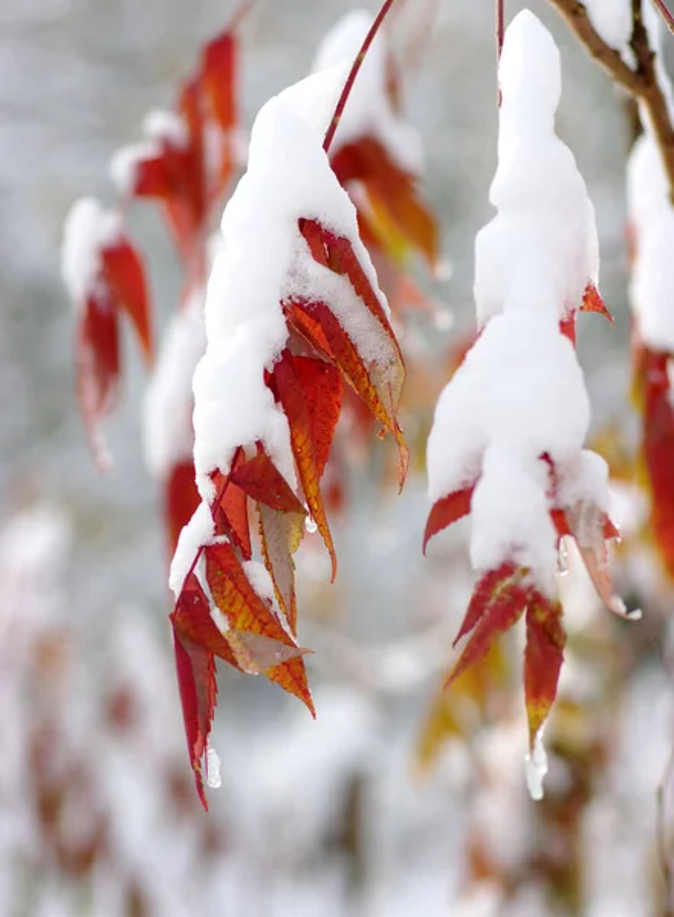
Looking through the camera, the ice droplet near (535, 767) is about forty-five centimetres away.
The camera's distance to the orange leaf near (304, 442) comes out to forty-four centimetres.
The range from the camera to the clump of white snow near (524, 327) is forty-five centimetres.
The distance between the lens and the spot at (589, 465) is forty-four centimetres.
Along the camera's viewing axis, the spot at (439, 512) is forty-four centimetres out.
